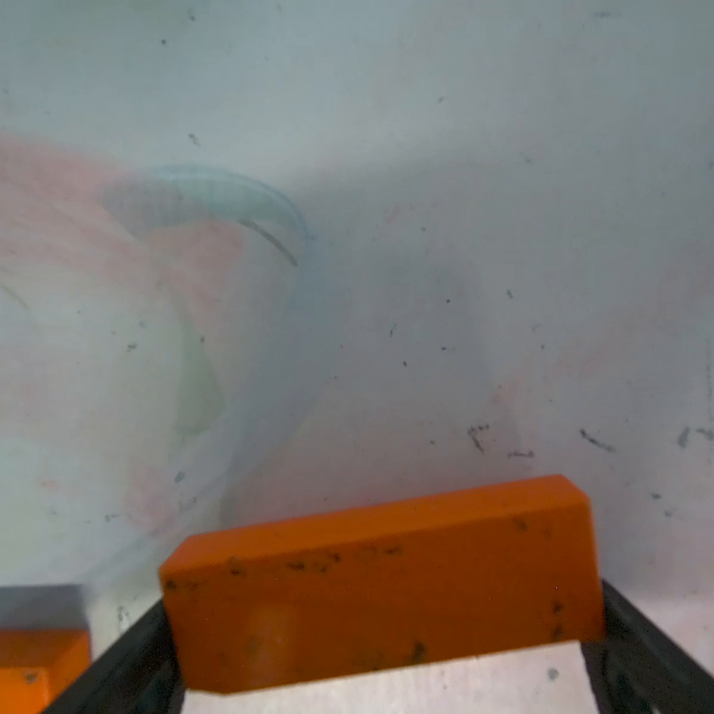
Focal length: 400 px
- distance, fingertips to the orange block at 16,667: 9.0 cm
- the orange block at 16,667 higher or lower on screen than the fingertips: lower
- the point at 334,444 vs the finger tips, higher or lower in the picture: higher
